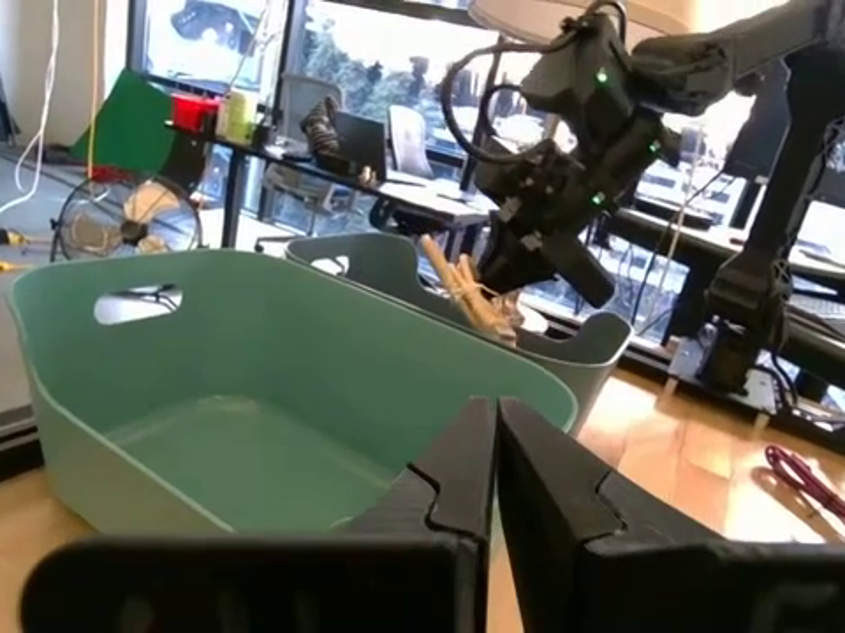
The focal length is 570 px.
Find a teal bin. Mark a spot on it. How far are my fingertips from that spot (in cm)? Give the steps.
Where the fingertips would meet: at (489, 421), depth ≈ 11.0 cm
Teal bin: at (242, 410), depth ≈ 43.8 cm
Forward = object depth - fingertip depth = 43.8 - 11.0 = 32.8 cm
Right of the fingertips ≈ -16.0 cm
Down from the fingertips ≈ 4.9 cm
Straight-line distance = √(forward² + right² + down²) = √(32.8² + (-16.0)² + 4.9²) = 36.8 cm
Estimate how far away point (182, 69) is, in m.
4.05
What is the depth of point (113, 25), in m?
3.99
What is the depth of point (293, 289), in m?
0.42
